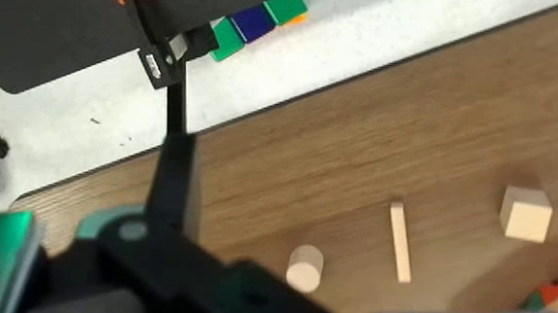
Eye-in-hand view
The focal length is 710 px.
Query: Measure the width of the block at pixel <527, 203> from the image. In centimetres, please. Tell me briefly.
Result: 3.7 cm, roughly.
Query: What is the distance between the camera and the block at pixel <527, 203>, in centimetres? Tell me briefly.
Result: Estimated at 56.5 cm.
